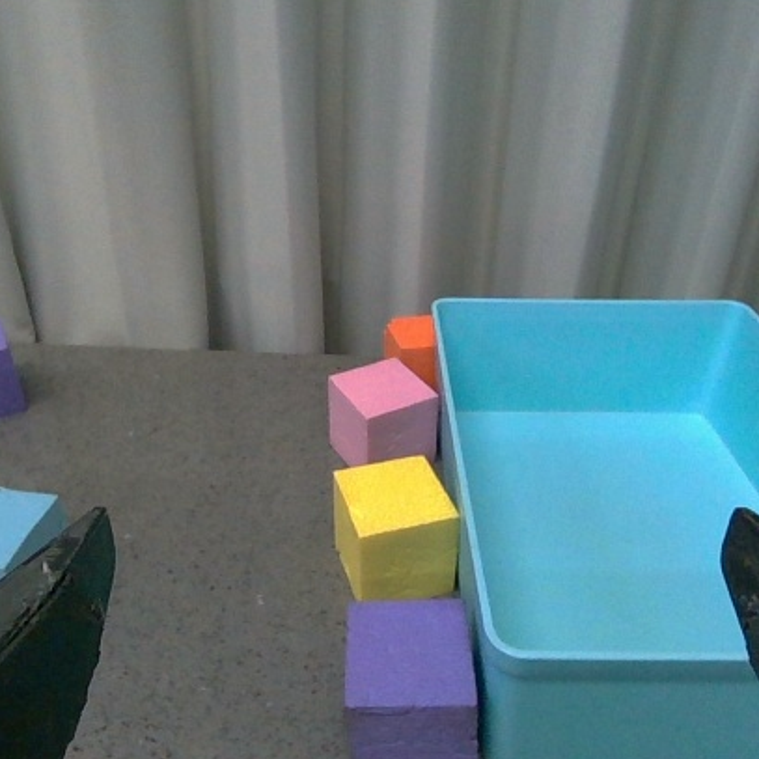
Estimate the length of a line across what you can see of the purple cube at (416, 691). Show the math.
Physical size ~ 5.8 cm
Opposite edges: (345, 694), (477, 690)
Size in the image = sqrt((477 - 345)**2 + (694 - 690)**2) = 132 px
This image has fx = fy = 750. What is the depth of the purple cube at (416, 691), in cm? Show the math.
Depth = focal length * physical size / size in the image = 750 * 5.8 / 132 = 33.0 cm
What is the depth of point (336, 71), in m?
0.618
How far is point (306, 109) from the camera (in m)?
0.601
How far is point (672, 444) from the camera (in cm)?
56.9
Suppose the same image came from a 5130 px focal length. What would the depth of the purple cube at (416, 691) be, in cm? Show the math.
Depth = focal length * physical size / size in the image = 5130 * 5.8 / 132 = 225.4 cm
